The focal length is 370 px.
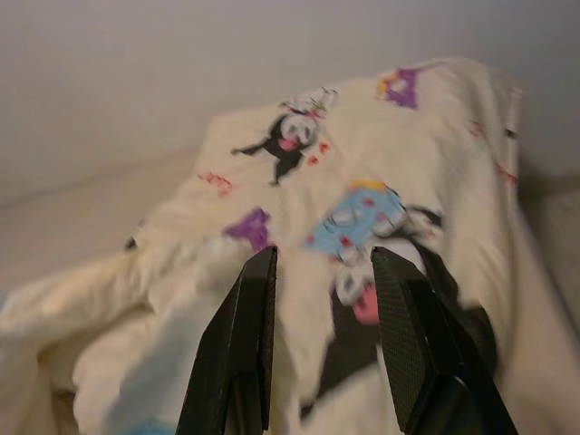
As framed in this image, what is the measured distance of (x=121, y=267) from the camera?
0.432 meters

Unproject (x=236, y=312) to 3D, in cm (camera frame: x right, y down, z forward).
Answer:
(-1.2, 2.1, 8.0)

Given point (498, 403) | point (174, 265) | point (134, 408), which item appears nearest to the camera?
point (498, 403)

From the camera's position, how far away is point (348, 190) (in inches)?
20.35

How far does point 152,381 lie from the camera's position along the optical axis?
32.1 centimetres

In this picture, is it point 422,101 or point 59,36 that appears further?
point 59,36

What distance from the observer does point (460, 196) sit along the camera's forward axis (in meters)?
0.434

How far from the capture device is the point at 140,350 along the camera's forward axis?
32.6 centimetres

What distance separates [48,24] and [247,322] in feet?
3.426

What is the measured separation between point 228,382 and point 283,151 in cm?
67.5

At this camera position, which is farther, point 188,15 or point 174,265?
point 188,15

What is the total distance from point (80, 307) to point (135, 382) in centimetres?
14.2

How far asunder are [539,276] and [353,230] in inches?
7.96

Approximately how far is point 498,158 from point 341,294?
300 millimetres

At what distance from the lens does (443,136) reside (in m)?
0.501

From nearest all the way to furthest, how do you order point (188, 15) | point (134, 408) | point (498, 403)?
point (498, 403), point (134, 408), point (188, 15)

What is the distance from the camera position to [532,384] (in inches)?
12.04

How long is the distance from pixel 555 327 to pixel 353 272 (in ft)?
0.633

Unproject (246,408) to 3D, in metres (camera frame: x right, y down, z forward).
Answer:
(-0.008, 0.037, 0.070)

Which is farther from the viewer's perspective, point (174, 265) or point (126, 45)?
point (126, 45)

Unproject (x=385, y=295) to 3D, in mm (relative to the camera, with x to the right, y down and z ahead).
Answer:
(26, 22, 100)

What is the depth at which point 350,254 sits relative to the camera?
1.398 ft

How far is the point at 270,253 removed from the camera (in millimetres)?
102
